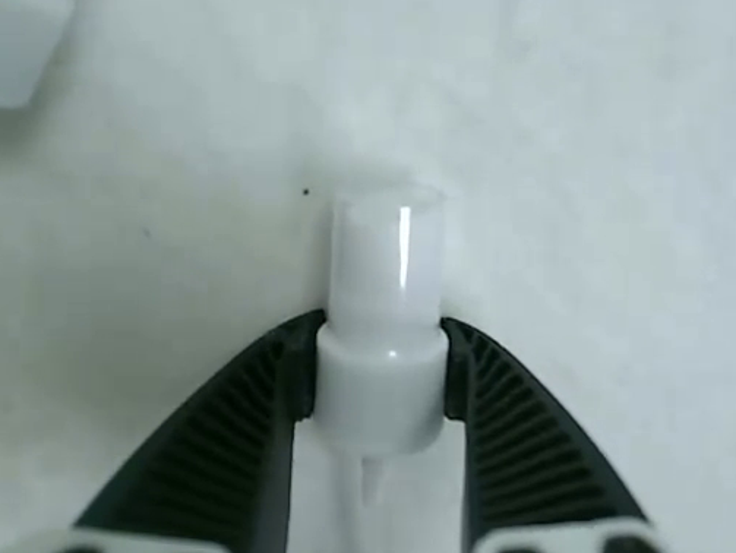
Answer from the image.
What's the depth of the spot at pixel 706,239 in this frame?
A: 0.133 m
B: 0.061 m
Answer:
A
In this picture, how far from the camera is the spot at pixel 404,72?
A: 0.489 m
B: 0.063 m
C: 0.125 m
D: 0.247 m
Answer:
C
does the spot at pixel 530,533 sit further than 0.053 m away from the lens
A: Yes
B: No
Answer:
A
Distance between the spot at pixel 716,433 and the spot at pixel 201,157 please
A: 0.062 m
B: 0.553 m
C: 0.266 m
D: 0.128 m
Answer:
D
Estimate the distance between the camera and the spot at pixel 378,59.
A: 0.266 m
B: 0.058 m
C: 0.124 m
D: 0.572 m
Answer:
C
So how far away from us is the spot at pixel 201,157 in this picture?
A: 0.130 m
B: 0.092 m
Answer:
A
How much depth separates the spot at pixel 603,94 from the spot at pixel 716,433?
Answer:
0.023 m
If you stretched a string from the spot at pixel 378,59 straight to the spot at pixel 603,94, how long would it be?
A: 0.162 m
B: 0.085 m
C: 0.023 m
D: 0.044 m
Answer:
D
